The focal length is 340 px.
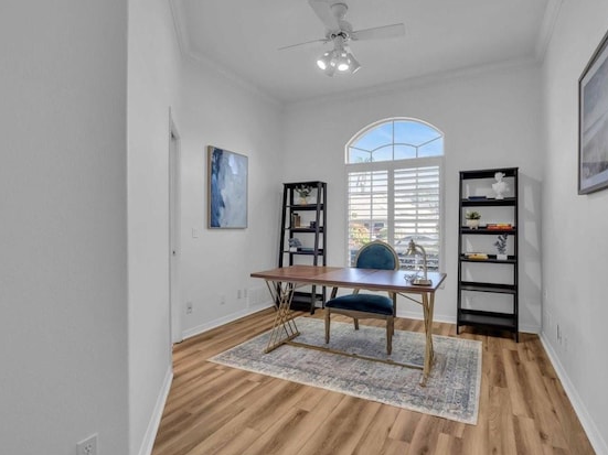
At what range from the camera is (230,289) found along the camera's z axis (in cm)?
424

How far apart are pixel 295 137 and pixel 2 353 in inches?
177

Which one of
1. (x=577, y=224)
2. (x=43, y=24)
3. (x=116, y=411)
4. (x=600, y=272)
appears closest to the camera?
(x=43, y=24)

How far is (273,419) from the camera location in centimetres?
210

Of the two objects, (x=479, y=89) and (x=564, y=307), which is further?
(x=479, y=89)

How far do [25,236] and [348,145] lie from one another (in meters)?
4.12

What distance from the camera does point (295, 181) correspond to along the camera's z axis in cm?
522

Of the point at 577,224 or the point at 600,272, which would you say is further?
the point at 577,224

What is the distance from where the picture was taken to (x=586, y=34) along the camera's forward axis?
1995 millimetres

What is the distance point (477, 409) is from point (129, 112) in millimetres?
2542

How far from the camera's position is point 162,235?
7.76 feet

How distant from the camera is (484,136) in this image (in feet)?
12.9

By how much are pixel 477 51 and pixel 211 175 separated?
3.17 m

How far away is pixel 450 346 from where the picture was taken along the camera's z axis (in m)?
3.24

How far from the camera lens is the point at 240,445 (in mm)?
1859

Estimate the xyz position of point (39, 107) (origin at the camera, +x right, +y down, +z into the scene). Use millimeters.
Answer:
(-898, -410, 1227)

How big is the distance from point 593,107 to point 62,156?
2.55 meters

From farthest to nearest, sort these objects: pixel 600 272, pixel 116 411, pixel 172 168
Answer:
pixel 172 168 > pixel 600 272 > pixel 116 411

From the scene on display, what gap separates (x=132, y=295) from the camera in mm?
1607

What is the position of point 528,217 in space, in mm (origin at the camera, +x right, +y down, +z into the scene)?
(2471, -110, 3656)

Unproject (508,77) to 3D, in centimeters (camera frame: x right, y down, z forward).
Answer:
(233, -171, 379)

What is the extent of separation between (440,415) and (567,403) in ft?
2.83

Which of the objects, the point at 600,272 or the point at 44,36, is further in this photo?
the point at 600,272
